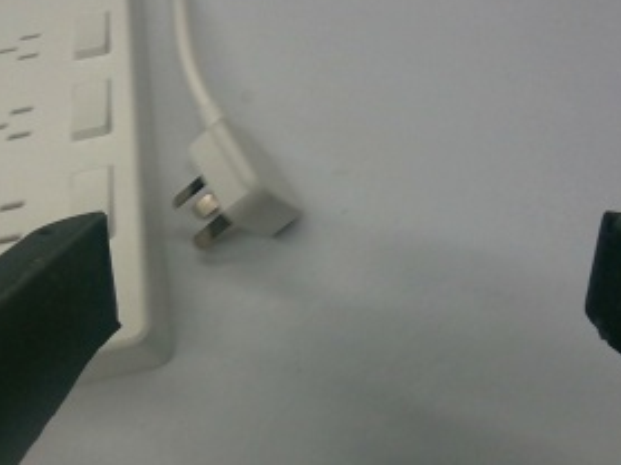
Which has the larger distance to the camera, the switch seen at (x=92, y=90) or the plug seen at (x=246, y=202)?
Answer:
The switch
